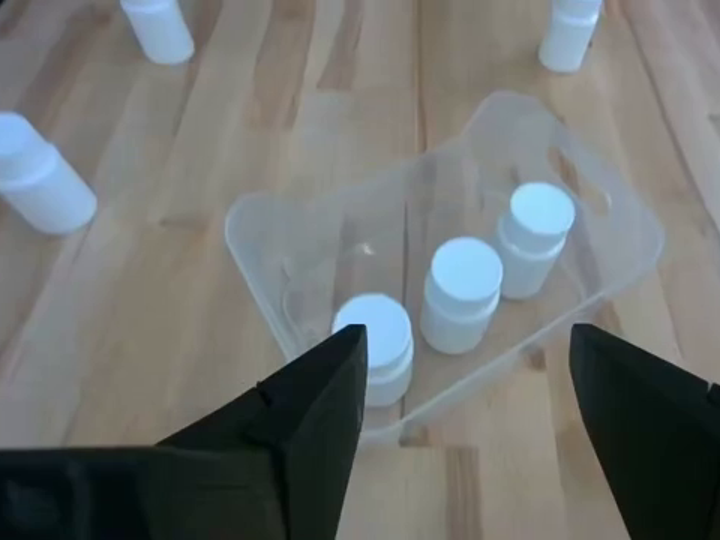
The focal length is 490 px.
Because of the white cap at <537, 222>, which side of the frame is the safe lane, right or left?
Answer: left
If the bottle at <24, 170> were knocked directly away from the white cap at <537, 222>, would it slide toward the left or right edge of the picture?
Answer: left
